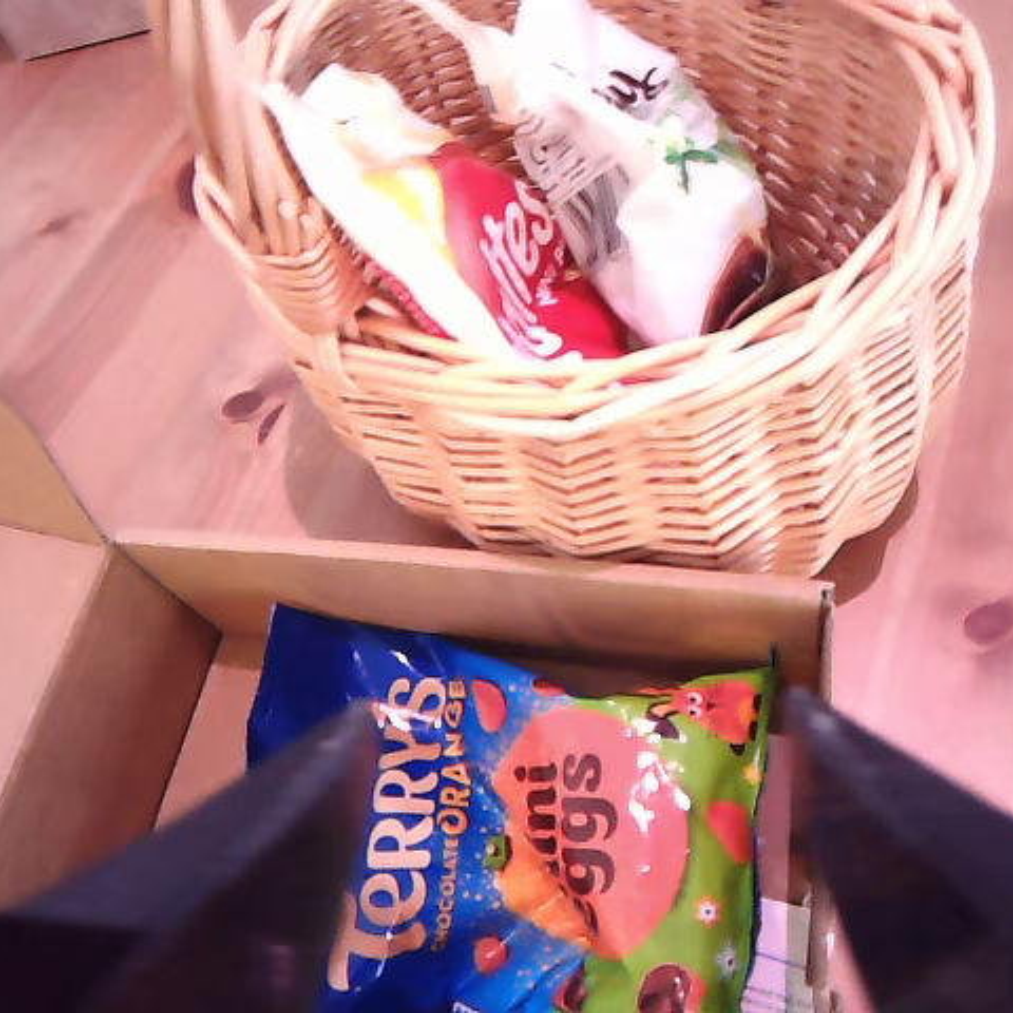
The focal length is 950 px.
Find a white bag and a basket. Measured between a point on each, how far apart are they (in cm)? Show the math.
White bag: at (648, 167), depth ~ 22.2 cm
Basket: at (640, 431), depth ~ 20.3 cm
Gap in the image plane ~ 6.3 cm
Depth gap = 22.2 - 20.3 = 1.9 cm
Distance = sqrt(gap in the image plane**2 + depth gap**2) = sqrt(6.3**2 + 1.9**2) = 6.6 cm
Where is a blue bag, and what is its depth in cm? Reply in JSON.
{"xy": [532, 836], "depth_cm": 24.5}
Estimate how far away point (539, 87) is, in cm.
24.0
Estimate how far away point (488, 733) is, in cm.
26.1
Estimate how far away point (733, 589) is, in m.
0.226
